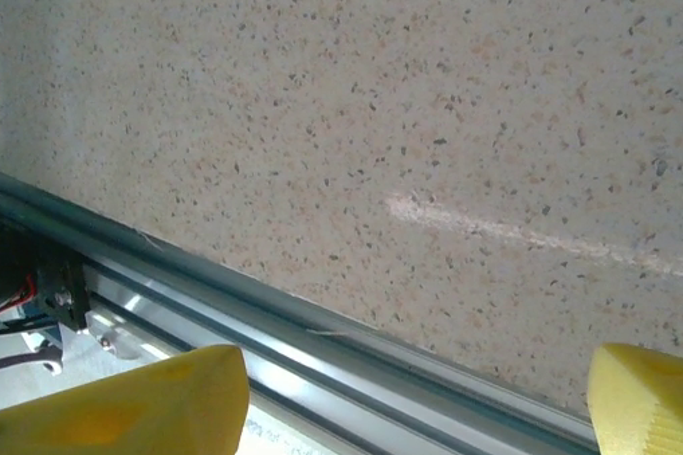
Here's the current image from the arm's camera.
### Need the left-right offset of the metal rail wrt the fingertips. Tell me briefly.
1.9 centimeters to the right, approximately.

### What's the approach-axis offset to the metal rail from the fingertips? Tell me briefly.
9.7 centimeters in the pointing direction.

